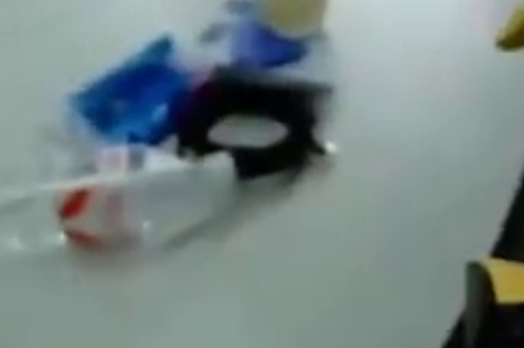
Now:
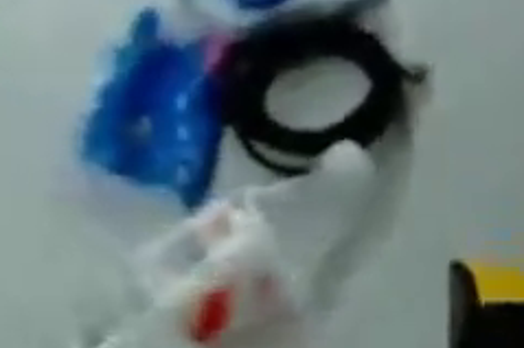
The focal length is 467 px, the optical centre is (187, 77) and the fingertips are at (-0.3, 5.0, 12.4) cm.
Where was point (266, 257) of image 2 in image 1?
[126, 189]
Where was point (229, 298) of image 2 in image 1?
[89, 200]
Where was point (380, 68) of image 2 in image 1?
[298, 134]
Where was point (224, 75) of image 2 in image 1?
[192, 97]
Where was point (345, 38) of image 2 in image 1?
[290, 108]
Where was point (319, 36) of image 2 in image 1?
[273, 100]
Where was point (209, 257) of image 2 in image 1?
[96, 175]
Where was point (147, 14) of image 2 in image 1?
[164, 40]
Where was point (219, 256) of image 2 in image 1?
[102, 178]
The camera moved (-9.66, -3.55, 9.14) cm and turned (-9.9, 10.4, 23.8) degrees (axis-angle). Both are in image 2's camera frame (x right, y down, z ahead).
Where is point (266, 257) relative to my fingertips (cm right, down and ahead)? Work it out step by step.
Same point in image 1: (126, 189)
Lens distortion: large, but it has little effect on this depth
Corrected for the turn = (126, 189) rotated by (9.9, -10.4, -23.8) degrees = (77, 143)
Parallax in x = 77 − 266 = -189 px
Pixels from centre = 77 − 187 = -110 px
Depth = (focal length × move right − pixels from centre × move ahead) ÷ parallax = (467 × (-9.66) − (-110) × 9.14) ÷ (-189) = (-4511.22 − (-1005.4)) ÷ (-189) = -3505.82 ÷ (-189) = 18.5 cm
Right of the camera ≈ 3.3 cm
Down from the camera ≈ 7.6 cm
From the fingertips = (right, down, depth) − fingertips = (3.3, 7.6, 18.5) − (-0.3, 5.0, 12.4) = (3.6, 2.6, 6.1) cm
Between the fingers? no
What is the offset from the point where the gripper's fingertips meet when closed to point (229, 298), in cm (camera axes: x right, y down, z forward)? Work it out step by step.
Same point in image 1: (89, 200)
Lens distortion: large, but it has little effect on this depth
Corrected for the turn = (89, 200) rotated by (9.9, -10.4, -23.8) degrees = (47, 169)
Parallax in x = 47 − 229 = -182 px
Pixels from centre = 47 − 187 = -140 px
Depth = (focal length × move right − pixels from centre × move ahead) ÷ parallax = (467 × (-9.66) − (-140) × 9.14) ÷ (-182) = (-4511.22 − (-1279.6)) ÷ (-182) = -3231.62 ÷ (-182) = 17.8 cm
Right of the camera ≈ 1.7 cm
Down from the camera ≈ 9.3 cm
From the fingertips = (right, down, depth) − fingertips = (1.7, 9.3, 17.8) − (-0.3, 5.0, 12.4) = (2.0, 4.3, 5.4) cm
Between the fingers? no
